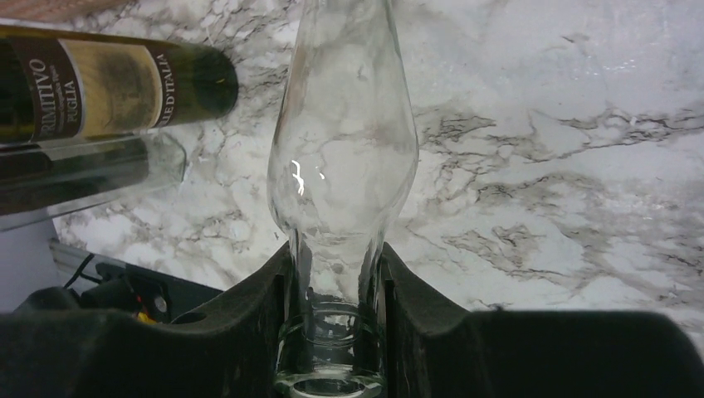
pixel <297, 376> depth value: 0.099 metres
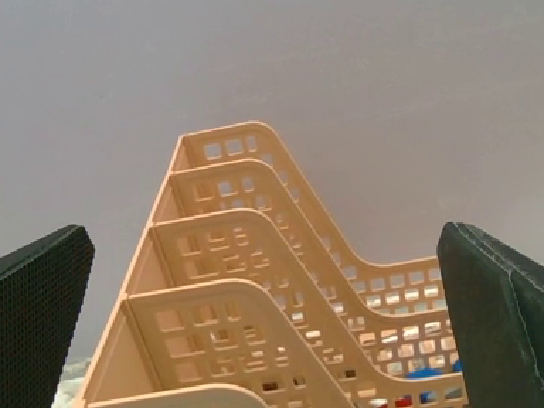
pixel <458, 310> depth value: 0.137 metres
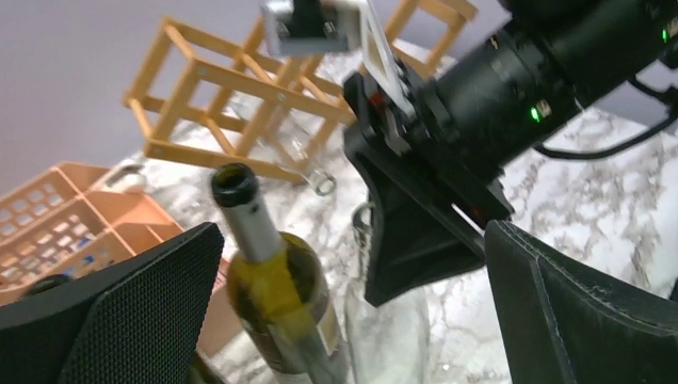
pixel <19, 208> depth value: 0.617 metres
